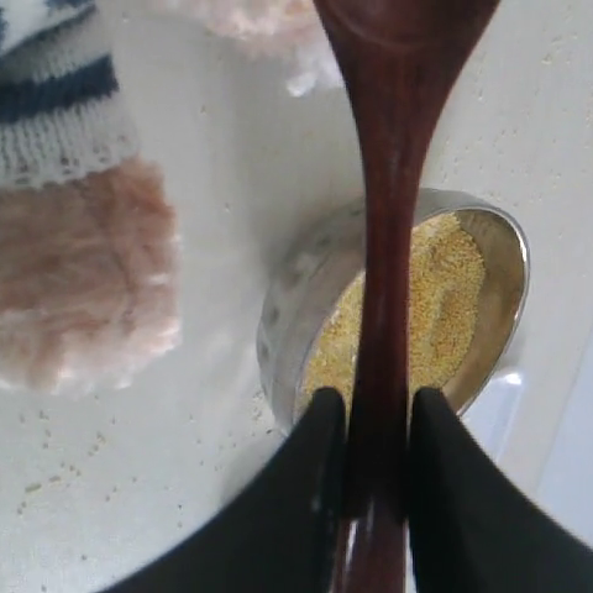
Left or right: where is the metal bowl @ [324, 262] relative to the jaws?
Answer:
left
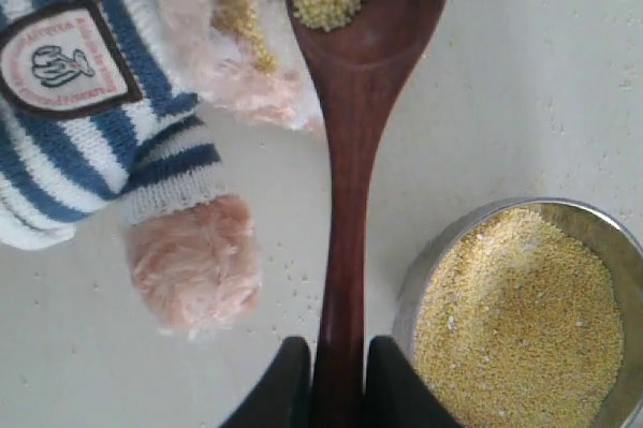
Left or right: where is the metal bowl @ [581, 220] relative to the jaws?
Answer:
right
